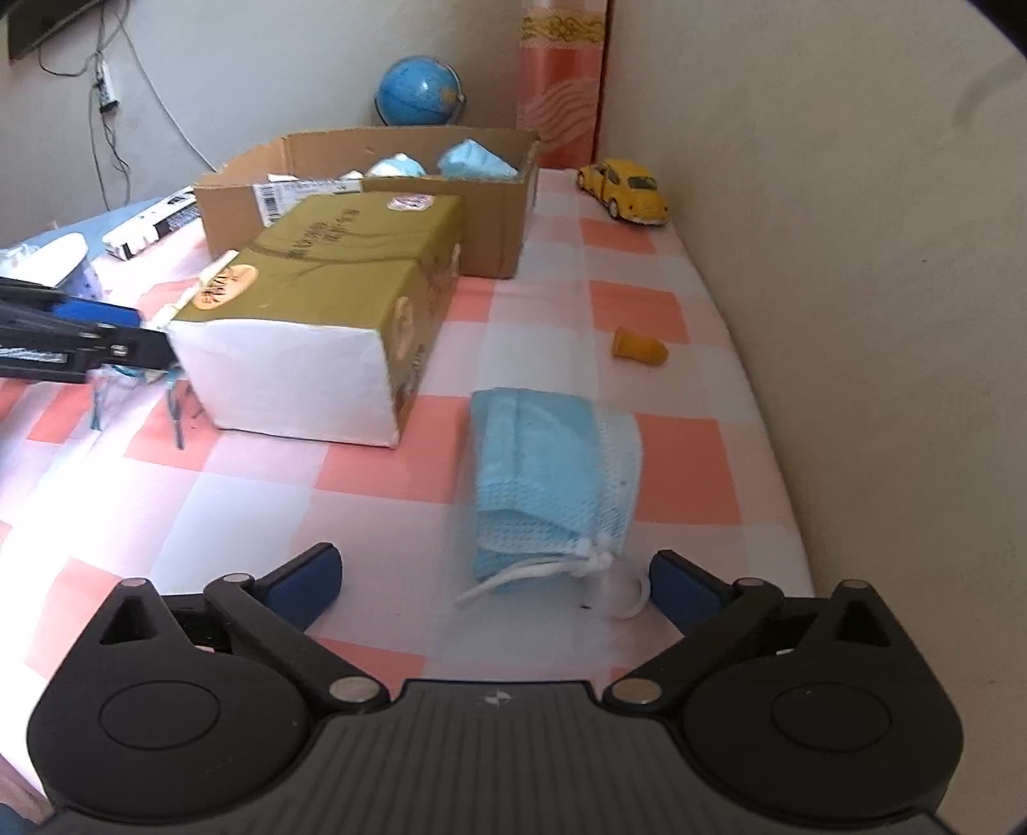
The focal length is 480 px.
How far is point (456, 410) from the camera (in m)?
0.204
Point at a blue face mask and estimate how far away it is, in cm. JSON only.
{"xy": [554, 475], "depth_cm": 13.9}
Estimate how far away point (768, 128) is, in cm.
19.5
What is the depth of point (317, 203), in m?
0.222
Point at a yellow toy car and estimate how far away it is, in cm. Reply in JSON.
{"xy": [626, 189], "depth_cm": 34.1}
